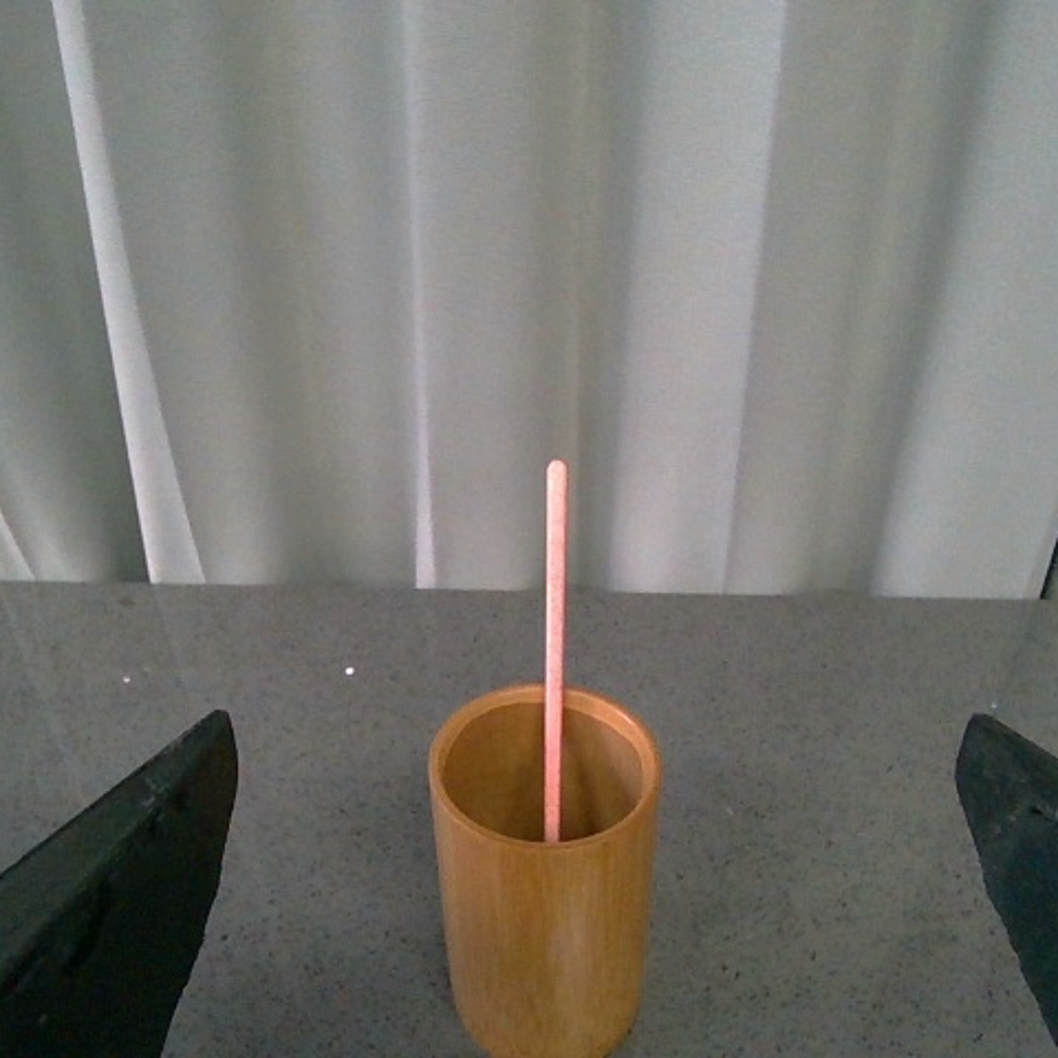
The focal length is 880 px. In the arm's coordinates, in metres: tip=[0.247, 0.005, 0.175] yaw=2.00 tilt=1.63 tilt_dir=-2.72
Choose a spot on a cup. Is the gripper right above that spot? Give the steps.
Cup: at (543, 920)
Spot straight below the gripper: below the image
Error right in the image ≈ 0.000 m
Error up in the image ≈ 0.127 m
Image right, in the arm's axes = (cos(yaw), sin(yaw)) = (cos(2.00), sin(2.00)) = (-0.416, 0.909)
Image up, in the arm's axes = (-sin(yaw), cos(yaw)) = (-0.909, -0.416)
Move = error right × image right + error up × image up = 0.000 × (-0.416, 0.909) + 0.127 × (-0.909, -0.416) = (-0.115, -0.053) m
Target = tip + move = (0.247, 0.005) + (-0.115, -0.053) = (0.132, -0.048) m
Distance to move = √((-0.115)² + (-0.053)²) = 0.127 m
Lined up (within 0.02 m)? 0.127 ≥ 0.02, so no
